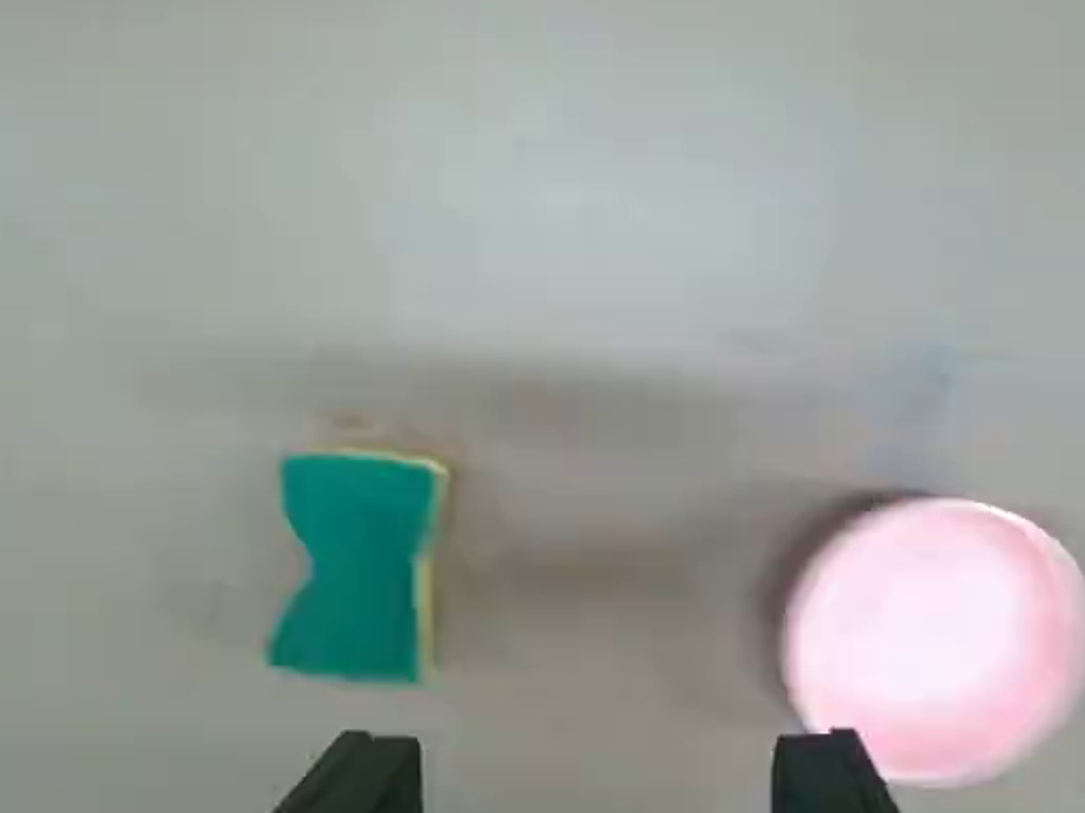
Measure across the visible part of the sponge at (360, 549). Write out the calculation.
Actual span: about 10.7 cm
Endpoints: (352, 679), (366, 453)
Span in pixels = sqrt((366 - 352)^2 + (679 - 453)^2) = 226 px
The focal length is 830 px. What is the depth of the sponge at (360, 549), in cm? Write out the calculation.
Depth = focal length * actual span / span in pixels = 830 * 10.7 / 226 = 39.3 cm
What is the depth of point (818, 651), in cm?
39.8
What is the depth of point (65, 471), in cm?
37.9
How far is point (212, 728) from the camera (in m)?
0.411
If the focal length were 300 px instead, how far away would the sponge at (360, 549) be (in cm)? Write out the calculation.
Depth = focal length * actual span / span in pixels = 300 * 10.7 / 226 = 14.2 cm
